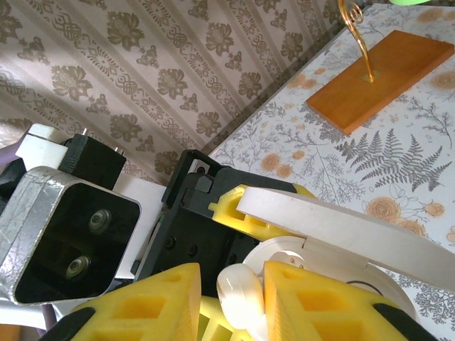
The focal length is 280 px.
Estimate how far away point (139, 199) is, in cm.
14.0
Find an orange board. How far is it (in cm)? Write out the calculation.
Pixel: (403, 57)
Edge pixels: (325, 117), (428, 38)
Span in the image = √((428 - 325)² + (117 - 38)²) = 130 px
Real span ≈ 21.4 cm
Distance = focal length × real span / span in the image = 280 × 21.4 / 130 = 46.1 cm
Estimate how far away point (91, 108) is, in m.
0.559
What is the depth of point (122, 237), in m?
0.109
